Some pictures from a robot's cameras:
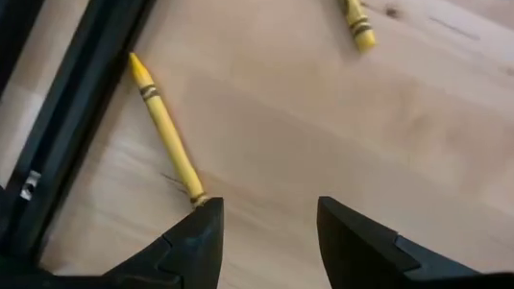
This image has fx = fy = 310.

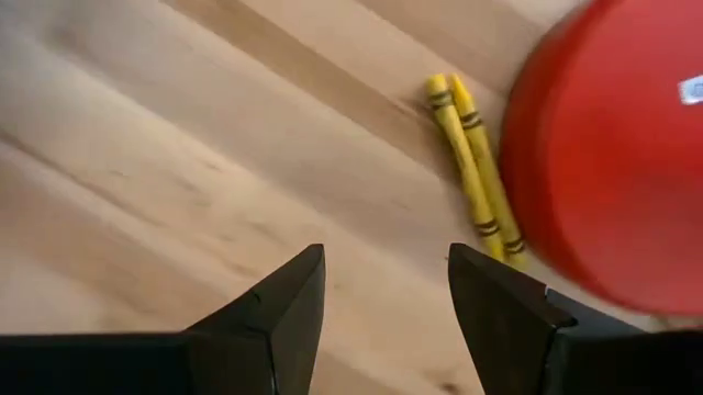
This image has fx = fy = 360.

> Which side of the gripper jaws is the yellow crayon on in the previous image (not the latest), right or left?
left
